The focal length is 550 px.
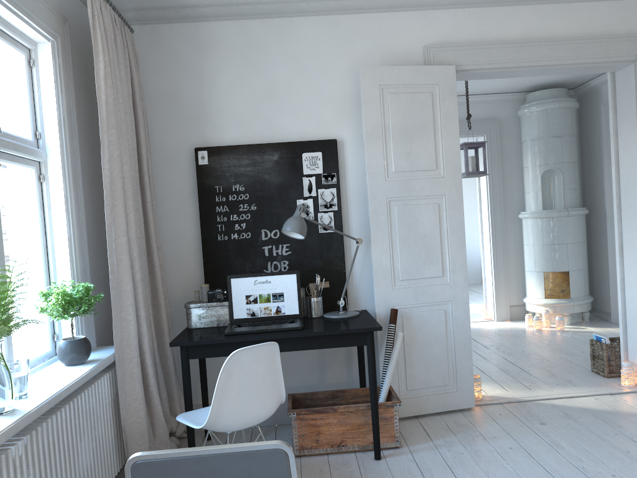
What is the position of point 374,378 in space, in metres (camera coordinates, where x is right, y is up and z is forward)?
(0.31, -0.72, 3.08)

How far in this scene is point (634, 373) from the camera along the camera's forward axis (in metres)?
4.08

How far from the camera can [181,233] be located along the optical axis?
3727mm

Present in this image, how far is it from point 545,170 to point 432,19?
10.9ft

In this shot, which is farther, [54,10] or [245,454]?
[54,10]

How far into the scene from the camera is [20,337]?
2518 mm

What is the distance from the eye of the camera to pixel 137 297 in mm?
3015

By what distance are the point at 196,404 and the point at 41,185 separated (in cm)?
179

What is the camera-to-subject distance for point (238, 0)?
3554 millimetres

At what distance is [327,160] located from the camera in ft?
12.1

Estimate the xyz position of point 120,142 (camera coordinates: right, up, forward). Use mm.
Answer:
(-1069, 578, 2985)

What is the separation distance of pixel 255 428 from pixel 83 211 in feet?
5.96

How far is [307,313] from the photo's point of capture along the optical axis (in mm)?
3496

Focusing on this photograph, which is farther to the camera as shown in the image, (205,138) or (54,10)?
(205,138)

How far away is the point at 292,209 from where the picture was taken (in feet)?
12.1

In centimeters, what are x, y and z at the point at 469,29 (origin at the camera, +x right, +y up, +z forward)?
(104, 150, 377)

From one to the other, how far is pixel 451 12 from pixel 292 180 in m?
1.59

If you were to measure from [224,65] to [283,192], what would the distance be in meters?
0.94

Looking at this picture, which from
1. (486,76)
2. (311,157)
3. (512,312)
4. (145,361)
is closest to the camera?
(145,361)

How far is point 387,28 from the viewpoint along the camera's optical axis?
374 centimetres

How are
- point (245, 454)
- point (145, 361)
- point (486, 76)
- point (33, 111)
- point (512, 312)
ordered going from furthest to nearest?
point (512, 312) → point (486, 76) → point (145, 361) → point (33, 111) → point (245, 454)

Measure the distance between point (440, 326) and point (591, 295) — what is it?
12.3 feet

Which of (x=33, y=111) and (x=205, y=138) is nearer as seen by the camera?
(x=33, y=111)
